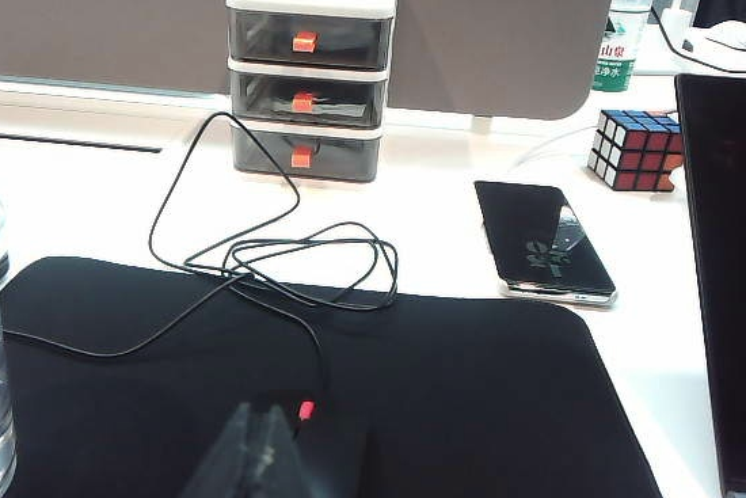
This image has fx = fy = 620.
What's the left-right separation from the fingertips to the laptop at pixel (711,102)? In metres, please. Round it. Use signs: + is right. 0.20
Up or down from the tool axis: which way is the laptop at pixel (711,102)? down
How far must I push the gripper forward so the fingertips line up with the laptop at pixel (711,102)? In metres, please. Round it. 0.22
